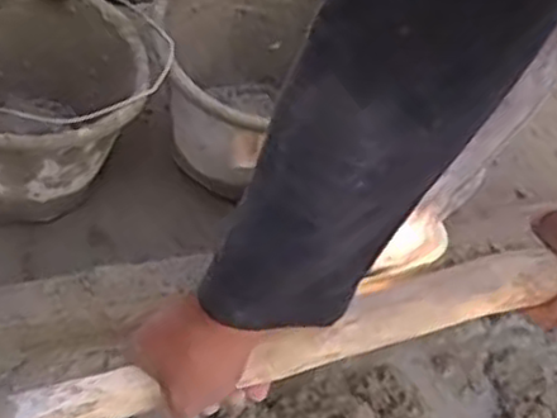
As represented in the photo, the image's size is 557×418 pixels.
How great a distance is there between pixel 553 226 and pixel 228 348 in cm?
22.0

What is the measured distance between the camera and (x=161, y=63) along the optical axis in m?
0.981

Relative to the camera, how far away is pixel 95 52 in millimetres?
1057

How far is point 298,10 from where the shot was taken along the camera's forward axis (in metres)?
1.181

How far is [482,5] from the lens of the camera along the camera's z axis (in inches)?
14.42

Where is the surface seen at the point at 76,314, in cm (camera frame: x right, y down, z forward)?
(-21.4, 11.0, 87.2)

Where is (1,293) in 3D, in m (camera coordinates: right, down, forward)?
(-0.291, 0.088, 0.860)

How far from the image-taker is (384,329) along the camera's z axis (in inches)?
22.42

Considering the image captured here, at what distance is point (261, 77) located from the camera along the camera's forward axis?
121.4 cm

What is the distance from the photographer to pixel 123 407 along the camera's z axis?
1.999 feet

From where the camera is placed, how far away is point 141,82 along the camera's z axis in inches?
38.08

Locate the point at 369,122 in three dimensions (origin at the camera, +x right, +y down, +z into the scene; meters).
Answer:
(0.042, -0.043, 0.417)

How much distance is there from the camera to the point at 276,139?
45.4 centimetres
